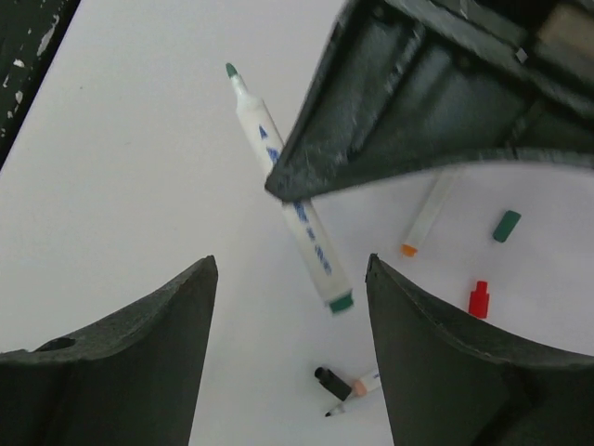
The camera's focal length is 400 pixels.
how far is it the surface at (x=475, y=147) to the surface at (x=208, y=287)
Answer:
9.7 centimeters
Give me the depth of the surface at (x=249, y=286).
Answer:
28.4 centimeters
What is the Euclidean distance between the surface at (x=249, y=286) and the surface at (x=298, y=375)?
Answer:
8.4 centimeters
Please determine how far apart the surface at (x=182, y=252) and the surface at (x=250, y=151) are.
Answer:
8.1 centimeters
